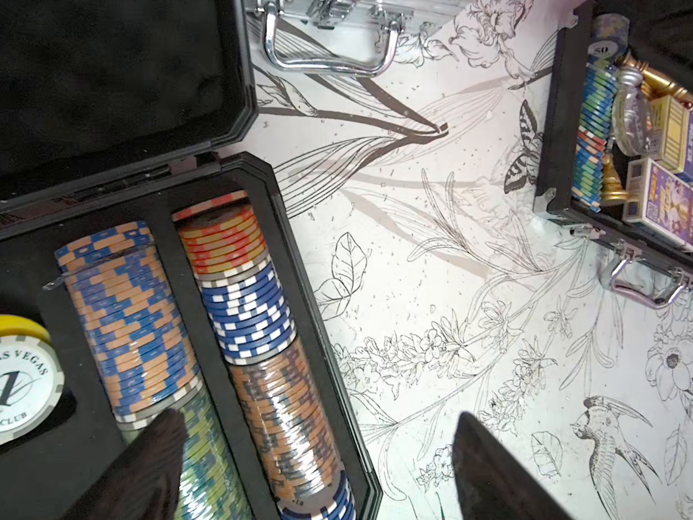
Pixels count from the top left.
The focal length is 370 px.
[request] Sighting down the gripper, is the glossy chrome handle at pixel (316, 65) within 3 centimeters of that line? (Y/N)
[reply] N
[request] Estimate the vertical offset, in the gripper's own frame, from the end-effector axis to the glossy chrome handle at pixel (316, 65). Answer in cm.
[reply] Shift 6.1 centimeters up.
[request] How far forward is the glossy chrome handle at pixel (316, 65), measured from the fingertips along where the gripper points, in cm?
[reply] The glossy chrome handle at pixel (316, 65): 22.3 centimeters.
